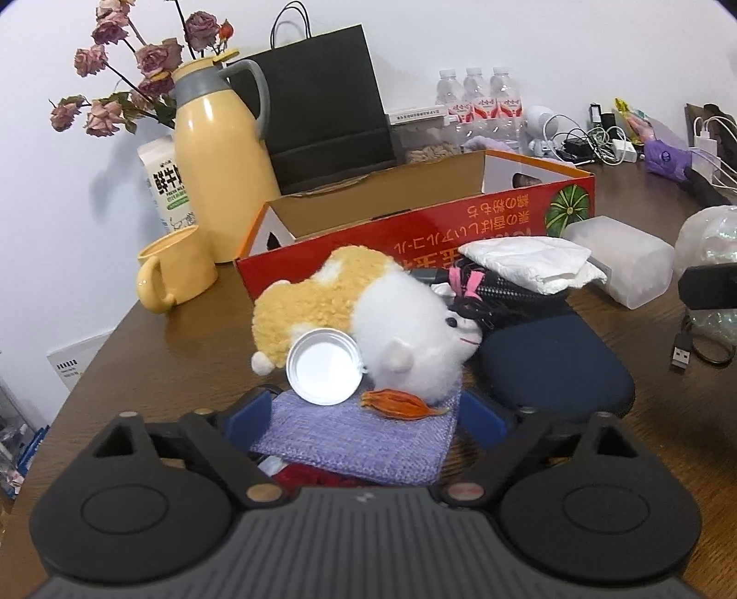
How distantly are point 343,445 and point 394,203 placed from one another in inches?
15.47

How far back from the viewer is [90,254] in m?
0.683

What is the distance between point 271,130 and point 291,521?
0.620 meters

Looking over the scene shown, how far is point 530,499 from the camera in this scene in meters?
0.053

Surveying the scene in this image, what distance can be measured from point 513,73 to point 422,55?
8.56 inches

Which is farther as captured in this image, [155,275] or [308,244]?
[155,275]

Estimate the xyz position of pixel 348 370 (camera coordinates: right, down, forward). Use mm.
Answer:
(-9, 32, 175)

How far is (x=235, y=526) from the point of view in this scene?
0.157 feet

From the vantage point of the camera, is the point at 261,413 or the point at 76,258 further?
the point at 76,258

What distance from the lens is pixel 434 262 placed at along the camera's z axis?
0.269 meters

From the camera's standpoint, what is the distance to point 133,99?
1.428 feet

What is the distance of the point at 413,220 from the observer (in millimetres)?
247

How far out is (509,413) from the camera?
4.26 inches

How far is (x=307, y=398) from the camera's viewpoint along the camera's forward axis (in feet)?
0.566

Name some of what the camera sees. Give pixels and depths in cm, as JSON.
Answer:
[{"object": "red box", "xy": [415, 226], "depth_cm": 25.0}, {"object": "plush toy", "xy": [369, 318], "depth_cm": 17.6}]

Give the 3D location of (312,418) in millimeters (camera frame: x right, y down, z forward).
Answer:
(-25, 52, 153)

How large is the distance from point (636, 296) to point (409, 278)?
0.559ft

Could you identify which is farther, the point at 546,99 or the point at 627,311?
the point at 546,99
